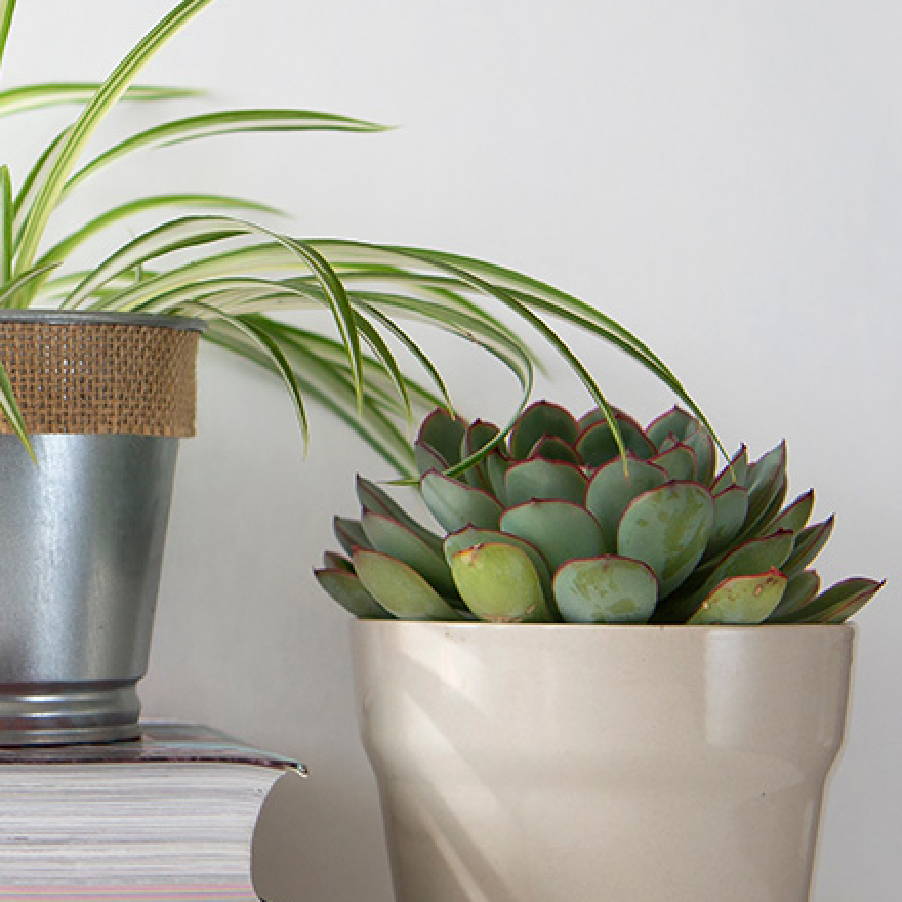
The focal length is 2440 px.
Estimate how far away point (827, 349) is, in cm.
77.2
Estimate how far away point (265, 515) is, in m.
0.759
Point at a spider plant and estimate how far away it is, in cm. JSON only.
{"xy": [17, 238], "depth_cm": 69.3}
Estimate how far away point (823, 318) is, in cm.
77.3
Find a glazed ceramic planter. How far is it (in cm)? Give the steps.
Location: (603, 823)
Edge pixels: (378, 773), (812, 868)
Apparent size = sqrt((812 - 378)^2 + (868 - 773)^2) = 444 px
Actual size ≈ 11.5 cm
Depth = focal length * actual size / apparent size = 2440 * 11.5 / 444 = 63.2 cm
